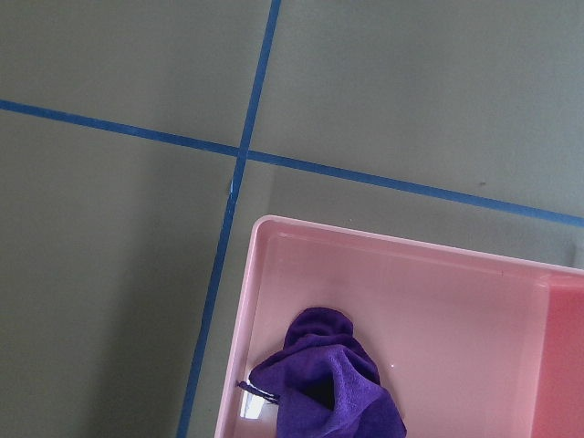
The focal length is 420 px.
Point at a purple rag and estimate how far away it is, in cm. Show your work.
Location: (321, 379)
Endpoints: (277, 417), (373, 362)
Size in the image = √((373 - 277)² + (417 - 362)²) = 111 px
Physical size ≈ 10.4 cm
Depth = focal length · physical size / size in the image = 420 · 10.4 / 111 = 39.4 cm
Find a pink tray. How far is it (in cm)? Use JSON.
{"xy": [471, 335], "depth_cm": 43.5}
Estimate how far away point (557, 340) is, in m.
0.421
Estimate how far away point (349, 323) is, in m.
0.424
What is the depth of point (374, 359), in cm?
43.2
